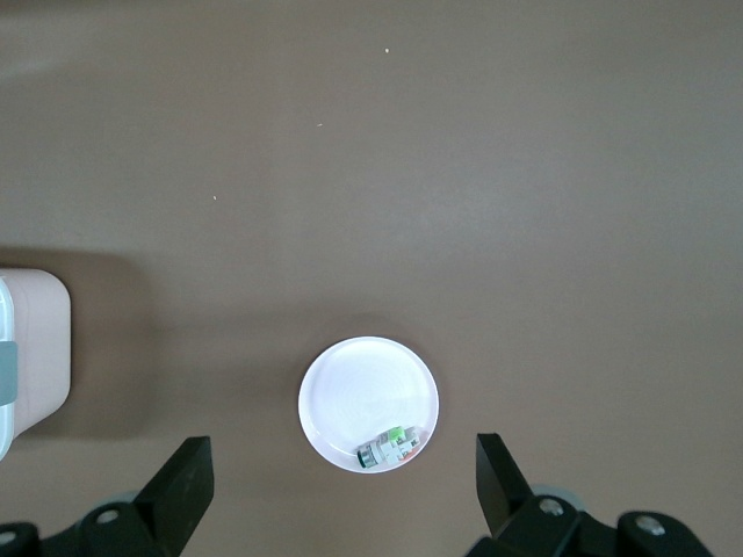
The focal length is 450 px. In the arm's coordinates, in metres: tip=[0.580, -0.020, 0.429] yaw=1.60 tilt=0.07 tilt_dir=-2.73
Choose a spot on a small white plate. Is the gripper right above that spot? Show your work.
Small white plate: pixel (367, 385)
Spot straight below the gripper: (371, 308)
Error right in the picture ≈ -0.007 m
Error up in the picture ≈ -0.104 m
Picture right, in the arm's axes = (cos(yaw), sin(yaw)) = (cos(1.60), sin(1.60)) = (-0.029, 1.000)
Picture up, in the arm's axes = (-sin(yaw), cos(yaw)) = (-1.000, -0.029)
Move = error right × picture right + error up × picture up = -0.007 × (-0.029, 1.000) + (-0.104) × (-1.000, -0.029) = (0.104, -0.004) m
Goal = tip + move = (0.580, -0.020) + (0.104, -0.004) = (0.684, -0.024) m
Distance to move = √(0.104² + (-0.004)²) = 0.104 m
Lined up (within 0.02 m)? 0.104 ≥ 0.02, so no
